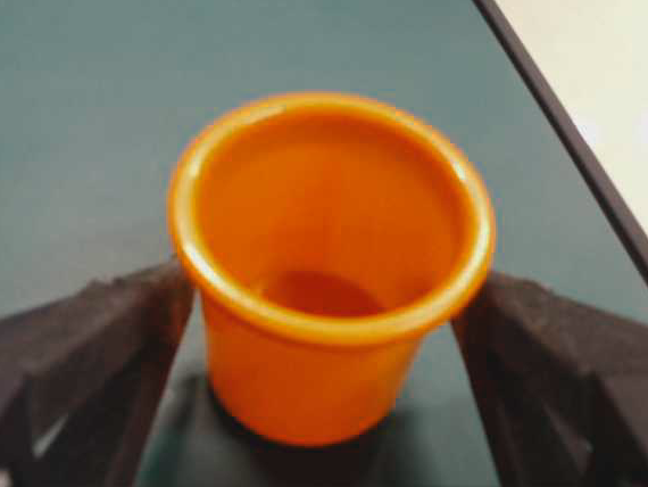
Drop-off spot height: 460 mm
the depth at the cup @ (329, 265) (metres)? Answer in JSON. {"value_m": 0.183}
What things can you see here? I can see an orange cup, a grey-green surface with a dark edge, and two dark gripper fingers.
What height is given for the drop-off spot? The drop-off spot height is given as 460 mm.
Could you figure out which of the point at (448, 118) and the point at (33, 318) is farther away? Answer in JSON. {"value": "point at (448, 118)"}
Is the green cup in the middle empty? The cup in the middle is orange, not green, and it looks empty.
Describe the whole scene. A single cup with a rolled rim stands upright on a flat grey-green surface. Dark, blurry gripper fingers reach in from both sides near the bottom of the view. A dark edge crosses the upper right corner, with a pale, bright area beyond it.
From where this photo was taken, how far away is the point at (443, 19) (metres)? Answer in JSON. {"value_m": 0.278}
